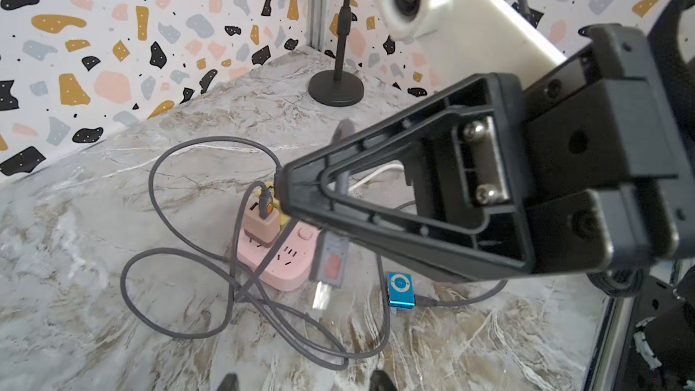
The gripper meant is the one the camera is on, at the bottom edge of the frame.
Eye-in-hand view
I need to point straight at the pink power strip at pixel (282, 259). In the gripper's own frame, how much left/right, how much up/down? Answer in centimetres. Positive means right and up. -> -2.4, -15.3
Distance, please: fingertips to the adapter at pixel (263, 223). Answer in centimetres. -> 28.9
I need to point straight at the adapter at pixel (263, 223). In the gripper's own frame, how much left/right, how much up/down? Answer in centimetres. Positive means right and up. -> -4.4, -10.8
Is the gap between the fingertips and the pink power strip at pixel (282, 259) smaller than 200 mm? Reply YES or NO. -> NO.
